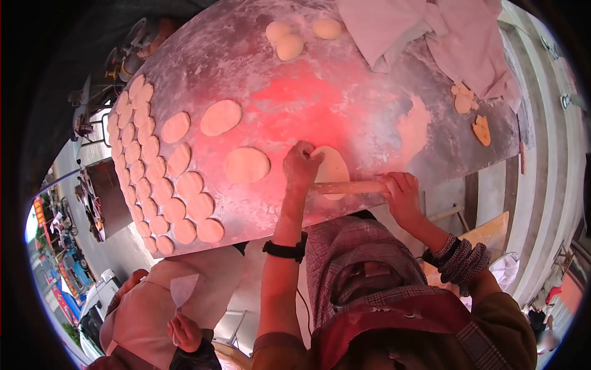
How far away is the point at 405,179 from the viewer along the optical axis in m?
0.364

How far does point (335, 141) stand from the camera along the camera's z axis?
429mm

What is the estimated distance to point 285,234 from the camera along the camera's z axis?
324 millimetres

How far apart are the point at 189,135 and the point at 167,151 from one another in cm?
14.0

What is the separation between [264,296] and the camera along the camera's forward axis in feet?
0.950

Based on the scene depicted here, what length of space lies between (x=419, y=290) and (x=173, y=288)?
25.84 inches

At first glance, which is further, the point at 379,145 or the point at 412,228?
the point at 379,145

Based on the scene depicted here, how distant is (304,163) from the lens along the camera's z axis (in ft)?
1.158

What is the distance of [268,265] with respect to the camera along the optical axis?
313mm

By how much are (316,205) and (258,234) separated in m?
0.194

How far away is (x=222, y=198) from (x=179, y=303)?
1.176 ft

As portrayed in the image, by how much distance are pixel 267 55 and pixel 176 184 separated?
1.603 feet

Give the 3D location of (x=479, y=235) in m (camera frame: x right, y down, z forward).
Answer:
(0.885, 0.205, 0.688)

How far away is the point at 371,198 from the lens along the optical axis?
1.484 feet

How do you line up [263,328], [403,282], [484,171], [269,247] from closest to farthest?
[263,328], [269,247], [403,282], [484,171]

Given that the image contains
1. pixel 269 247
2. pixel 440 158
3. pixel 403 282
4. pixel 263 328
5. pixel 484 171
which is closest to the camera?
pixel 263 328

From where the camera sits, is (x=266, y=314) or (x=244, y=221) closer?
(x=266, y=314)

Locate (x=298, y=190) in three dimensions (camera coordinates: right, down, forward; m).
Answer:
(-0.025, -0.010, 0.337)

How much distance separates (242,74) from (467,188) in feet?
5.330

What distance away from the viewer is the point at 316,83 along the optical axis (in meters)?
0.394

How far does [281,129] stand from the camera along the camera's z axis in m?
0.437

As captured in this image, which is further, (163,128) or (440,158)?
(163,128)

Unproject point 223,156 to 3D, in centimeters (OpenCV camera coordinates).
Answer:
(-23.9, -10.6, 45.9)
